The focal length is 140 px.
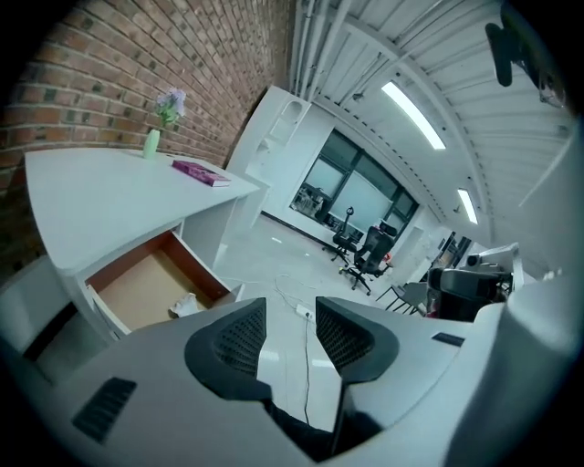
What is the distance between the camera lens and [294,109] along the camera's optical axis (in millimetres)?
1406

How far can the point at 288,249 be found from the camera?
229.0 cm

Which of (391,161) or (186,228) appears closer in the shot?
(186,228)

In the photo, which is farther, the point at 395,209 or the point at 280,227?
the point at 395,209

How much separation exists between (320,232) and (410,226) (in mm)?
3034

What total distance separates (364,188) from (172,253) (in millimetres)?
4027

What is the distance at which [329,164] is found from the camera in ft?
10.374

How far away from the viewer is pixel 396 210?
3.575 meters

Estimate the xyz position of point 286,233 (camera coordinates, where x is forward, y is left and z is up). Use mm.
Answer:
(2946, 128, -36)

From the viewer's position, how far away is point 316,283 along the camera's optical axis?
1.775 metres

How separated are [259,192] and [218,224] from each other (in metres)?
0.953

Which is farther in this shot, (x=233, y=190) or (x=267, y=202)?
(x=267, y=202)

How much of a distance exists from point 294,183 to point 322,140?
1171 mm

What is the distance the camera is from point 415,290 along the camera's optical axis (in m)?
1.482

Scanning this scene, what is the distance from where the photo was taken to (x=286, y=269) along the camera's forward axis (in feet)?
5.711

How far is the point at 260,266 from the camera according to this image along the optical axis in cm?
151.2

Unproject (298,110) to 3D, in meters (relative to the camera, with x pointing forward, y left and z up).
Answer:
(1.406, -0.085, 1.515)
